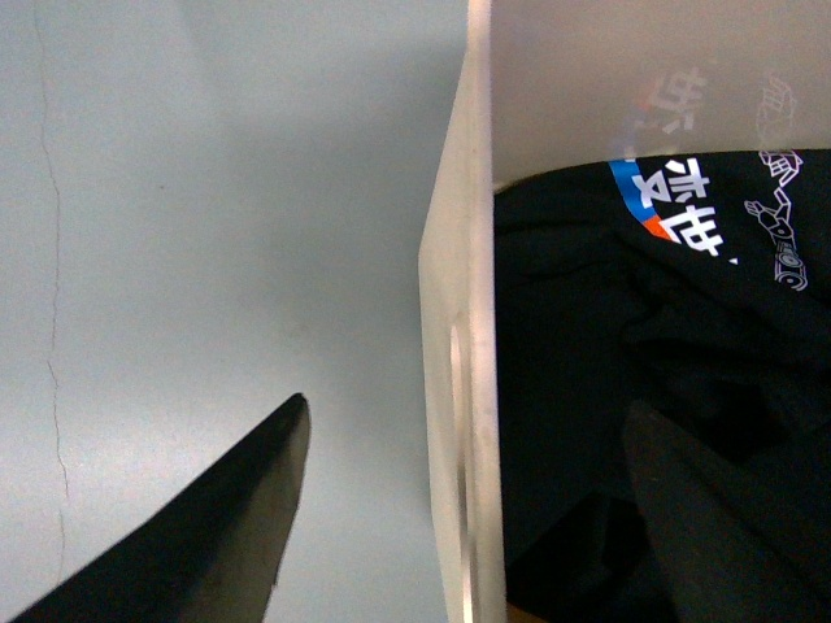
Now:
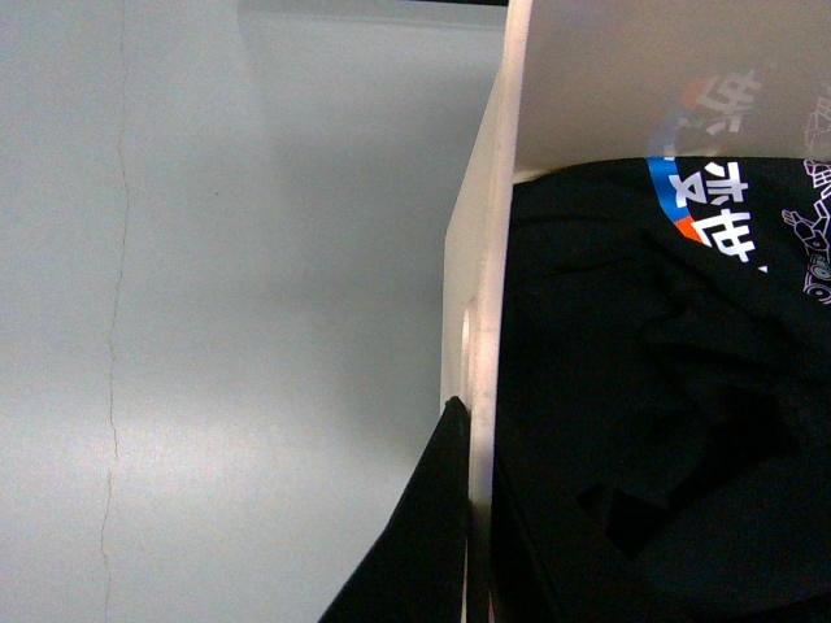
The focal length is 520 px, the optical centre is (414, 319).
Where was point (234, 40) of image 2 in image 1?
[171, 7]
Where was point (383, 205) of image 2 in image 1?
[353, 190]
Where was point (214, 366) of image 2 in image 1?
[171, 383]
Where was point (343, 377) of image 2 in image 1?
[317, 387]
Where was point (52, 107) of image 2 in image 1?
out of view
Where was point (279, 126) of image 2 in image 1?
[229, 105]
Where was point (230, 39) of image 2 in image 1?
[166, 6]
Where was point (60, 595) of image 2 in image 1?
out of view
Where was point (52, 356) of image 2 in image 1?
out of view
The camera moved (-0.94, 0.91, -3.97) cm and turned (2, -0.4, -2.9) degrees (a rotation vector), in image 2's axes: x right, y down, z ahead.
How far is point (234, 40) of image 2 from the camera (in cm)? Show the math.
Same point in image 1: (171, 7)
Lens distortion: small
With the camera's turn undone = (171, 7) rotated by (-2, 0.4, 2.9) degrees = (196, 21)
Disparity in x = 196 − 234 = -38 px
Pixels from centre = 196 − 414 = -218 px
Depth = (focal length × move right − pixels from centre × move ahead) / disparity = (520 × (-0.94) − (-218) × (-3.97)) / (-38) = (-488.8 − 865.46) / (-38) = -1354.26 / (-38) = 35.6 cm
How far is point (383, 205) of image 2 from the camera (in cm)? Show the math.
Same point in image 1: (353, 190)
Lens distortion: small
With the camera's turn undone = (353, 190) rotated by (-2, 0.4, 2.9) degrees = (363, 206)
Disparity in x = 363 − 383 = -20 px
Pixels from centre = 363 − 414 = -51 px
Depth = (focal length × move right − pixels from centre × move ahead) / disparity = (520 × (-0.94) − (-51) × (-3.97)) / (-20) = (-488.8 − 202.47) / (-20) = -691.27 / (-20) = 34.6 cm
